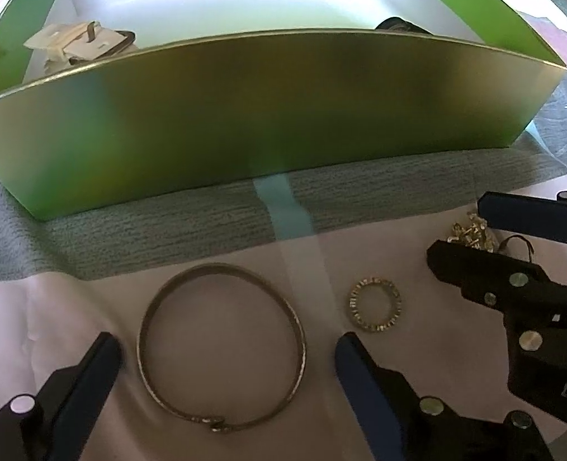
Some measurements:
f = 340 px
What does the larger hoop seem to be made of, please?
It seems to be made of metal.

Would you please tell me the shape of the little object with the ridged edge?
A round ring

Can you see whether the green box at (259,113) or the point at (477,240) is farther from the camera?
The point at (477,240).

Find out if the point at (202,281) is farther than 5.1 centimetres from the camera
Answer yes or no.
Yes.

If I drew a straight line from the green box at (259,113) to the point at (320,208), how long would it be? Round it. Spell it out.
Five centimetres.

Is distance camera to the point at (469,233) smaller than 20 centimetres? Answer yes or no.
Yes.

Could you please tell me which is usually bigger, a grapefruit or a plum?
A grapefruit

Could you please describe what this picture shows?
A thin bangle-like hoop and a small textured ring lie on pale fabric between dark gripper fingers, with a shiny green container behind them and a small ornate metallic item near the gripper parts on the right.

